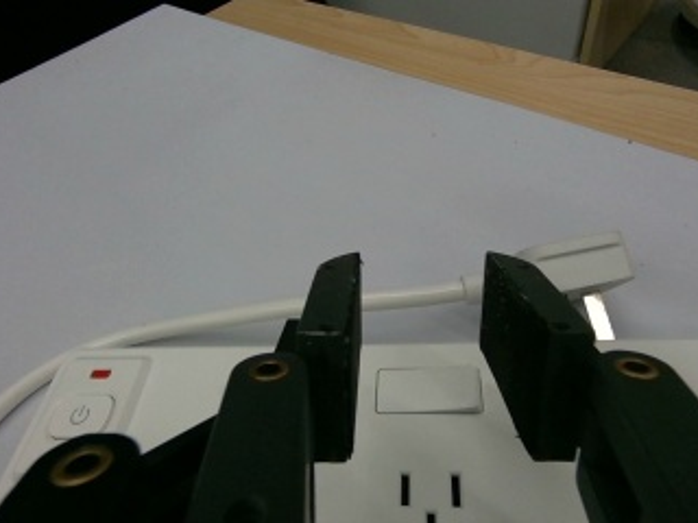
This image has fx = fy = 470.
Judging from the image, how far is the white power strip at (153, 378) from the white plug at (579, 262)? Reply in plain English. Just about 5.3 inches.
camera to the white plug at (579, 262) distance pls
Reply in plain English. Estimated at 5.6 inches.
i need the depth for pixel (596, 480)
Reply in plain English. 2.6 inches from the camera.
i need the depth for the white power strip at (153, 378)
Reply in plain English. Its depth is about 5.9 inches.
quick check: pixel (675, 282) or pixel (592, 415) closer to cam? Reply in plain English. Looks like pixel (592, 415).
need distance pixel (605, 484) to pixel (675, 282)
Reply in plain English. I get 5.4 inches.
